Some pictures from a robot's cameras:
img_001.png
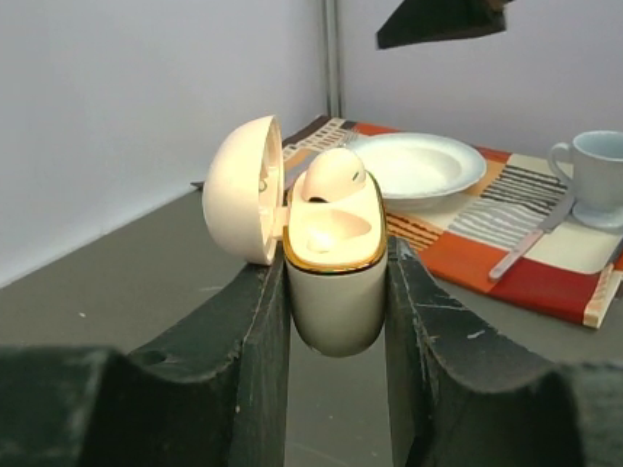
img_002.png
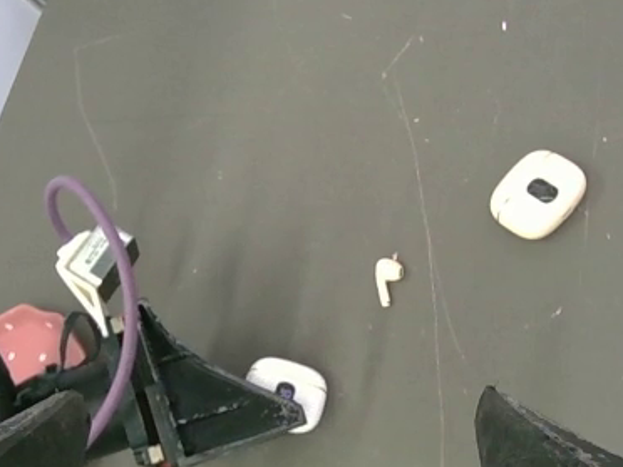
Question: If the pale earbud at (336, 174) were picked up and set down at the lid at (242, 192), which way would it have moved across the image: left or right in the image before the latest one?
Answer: Left.

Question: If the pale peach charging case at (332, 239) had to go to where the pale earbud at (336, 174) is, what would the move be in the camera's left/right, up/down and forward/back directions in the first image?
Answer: Right 0.1cm / up 1.4cm / forward 1.6cm.

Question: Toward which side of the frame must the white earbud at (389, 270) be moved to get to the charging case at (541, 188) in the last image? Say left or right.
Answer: Right.

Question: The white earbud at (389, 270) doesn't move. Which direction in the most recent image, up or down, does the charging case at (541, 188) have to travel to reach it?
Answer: Down.

